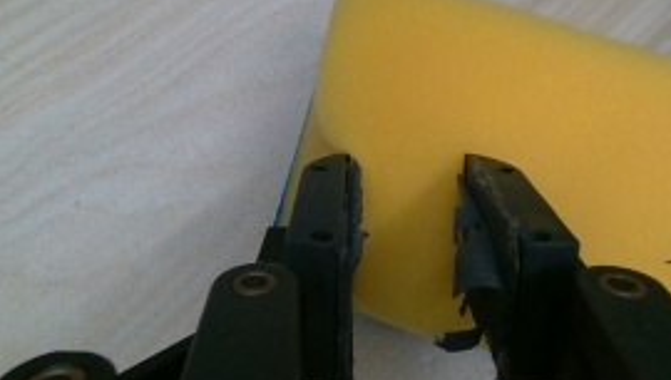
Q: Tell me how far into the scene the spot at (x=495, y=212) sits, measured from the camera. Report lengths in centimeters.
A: Approx. 8.0 cm.
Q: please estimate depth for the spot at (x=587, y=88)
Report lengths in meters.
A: Approx. 0.110 m.
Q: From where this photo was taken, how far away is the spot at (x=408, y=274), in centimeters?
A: Approx. 9.4 cm.
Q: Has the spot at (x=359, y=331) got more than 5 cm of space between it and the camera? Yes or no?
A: Yes.
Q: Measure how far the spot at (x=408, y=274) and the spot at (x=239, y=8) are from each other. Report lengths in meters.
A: Approx. 0.090 m.
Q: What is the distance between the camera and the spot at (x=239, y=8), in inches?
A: Approx. 5.7 in.
